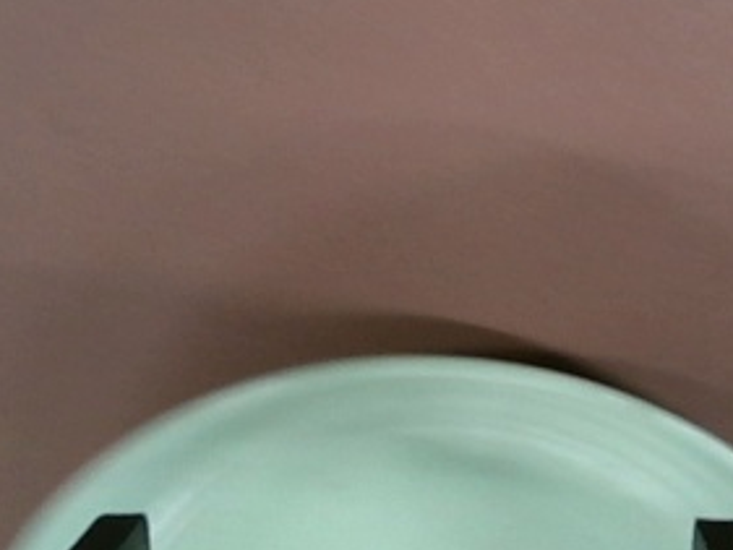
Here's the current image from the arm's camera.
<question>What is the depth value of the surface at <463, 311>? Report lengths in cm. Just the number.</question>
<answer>21.0</answer>
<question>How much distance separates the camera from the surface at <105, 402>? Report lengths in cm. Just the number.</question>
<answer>22.9</answer>
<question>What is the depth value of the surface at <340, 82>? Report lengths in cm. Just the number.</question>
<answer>19.9</answer>
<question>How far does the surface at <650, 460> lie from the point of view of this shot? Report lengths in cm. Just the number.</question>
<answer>20.5</answer>
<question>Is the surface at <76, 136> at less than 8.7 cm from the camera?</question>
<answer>no</answer>
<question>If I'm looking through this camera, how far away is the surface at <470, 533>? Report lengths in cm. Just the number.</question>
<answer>22.1</answer>
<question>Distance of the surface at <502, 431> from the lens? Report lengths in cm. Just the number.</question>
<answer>21.0</answer>
